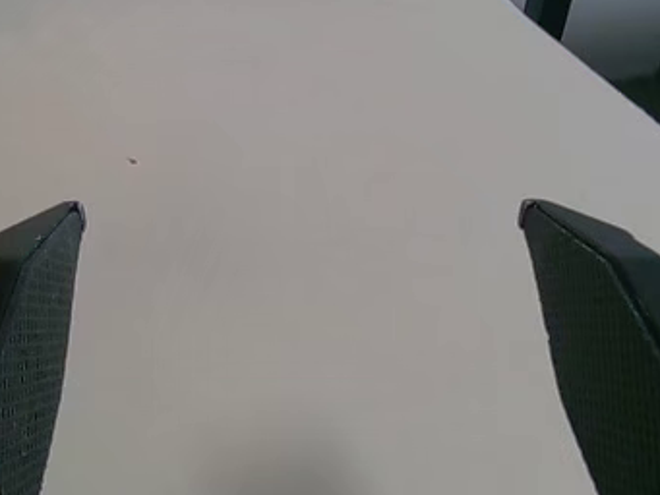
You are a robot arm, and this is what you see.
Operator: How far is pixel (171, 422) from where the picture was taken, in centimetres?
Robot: approx. 16.4 centimetres
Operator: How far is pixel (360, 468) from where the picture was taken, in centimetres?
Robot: approx. 16.1 centimetres
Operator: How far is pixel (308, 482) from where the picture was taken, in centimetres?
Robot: approx. 15.7 centimetres
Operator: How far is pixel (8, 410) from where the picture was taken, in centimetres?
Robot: approx. 7.4 centimetres
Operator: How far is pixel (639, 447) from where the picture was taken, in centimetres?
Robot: approx. 8.2 centimetres
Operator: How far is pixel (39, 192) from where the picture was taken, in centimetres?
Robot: approx. 22.0 centimetres
